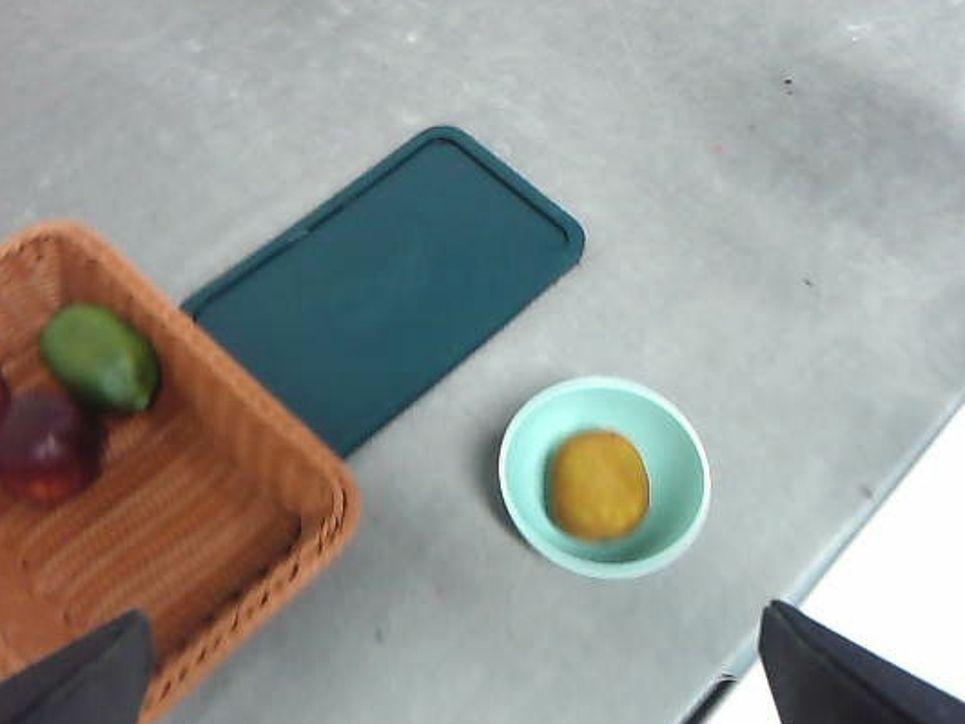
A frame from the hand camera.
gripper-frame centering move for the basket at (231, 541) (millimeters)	138 left and 164 down
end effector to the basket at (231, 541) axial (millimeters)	334
